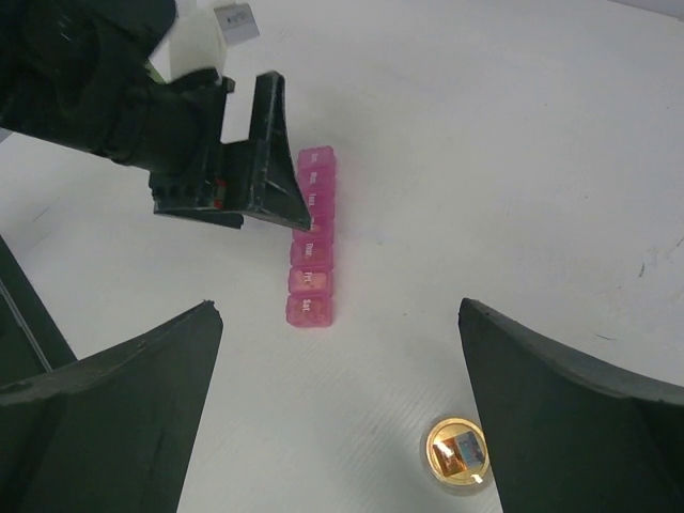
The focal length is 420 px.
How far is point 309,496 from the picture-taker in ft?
1.08

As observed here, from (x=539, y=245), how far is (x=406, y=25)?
0.35 metres

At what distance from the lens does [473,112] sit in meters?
0.46

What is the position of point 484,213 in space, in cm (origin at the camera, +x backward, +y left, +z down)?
(-40.2, -14.3, -4.5)

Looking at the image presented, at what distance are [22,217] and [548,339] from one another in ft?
2.17

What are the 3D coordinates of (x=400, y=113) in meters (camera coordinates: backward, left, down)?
(-0.480, -0.072, -0.169)

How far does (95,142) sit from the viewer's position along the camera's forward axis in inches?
9.12

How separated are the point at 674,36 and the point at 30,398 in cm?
61.7

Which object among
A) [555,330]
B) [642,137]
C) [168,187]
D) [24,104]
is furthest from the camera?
[642,137]

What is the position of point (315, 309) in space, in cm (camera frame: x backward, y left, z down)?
(-37.6, 2.1, 4.5)

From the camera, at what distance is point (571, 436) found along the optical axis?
0.08 m

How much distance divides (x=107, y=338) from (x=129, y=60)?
1.071ft

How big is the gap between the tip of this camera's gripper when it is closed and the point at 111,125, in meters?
0.17

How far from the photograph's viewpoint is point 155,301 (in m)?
0.45

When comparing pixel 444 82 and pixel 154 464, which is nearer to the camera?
pixel 154 464

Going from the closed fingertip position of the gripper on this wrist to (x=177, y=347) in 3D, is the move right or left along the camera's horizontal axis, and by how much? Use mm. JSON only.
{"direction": "left", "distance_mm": 42}

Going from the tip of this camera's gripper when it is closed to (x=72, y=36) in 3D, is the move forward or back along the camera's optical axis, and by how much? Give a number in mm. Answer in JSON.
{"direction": "forward", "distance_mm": 42}

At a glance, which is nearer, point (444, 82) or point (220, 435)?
point (220, 435)

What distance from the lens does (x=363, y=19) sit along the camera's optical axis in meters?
0.57

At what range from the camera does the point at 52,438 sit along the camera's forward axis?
64 millimetres

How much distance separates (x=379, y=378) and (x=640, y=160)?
323 millimetres

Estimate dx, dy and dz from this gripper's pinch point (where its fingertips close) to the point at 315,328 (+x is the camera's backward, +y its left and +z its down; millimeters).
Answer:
(-241, 20, 48)

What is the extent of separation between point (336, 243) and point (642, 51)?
1.292ft

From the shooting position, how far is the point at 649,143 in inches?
15.55

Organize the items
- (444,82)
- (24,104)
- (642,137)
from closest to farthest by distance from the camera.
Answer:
1. (24,104)
2. (642,137)
3. (444,82)

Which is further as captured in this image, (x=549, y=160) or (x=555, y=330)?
(x=549, y=160)

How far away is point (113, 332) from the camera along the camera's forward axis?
0.44 m
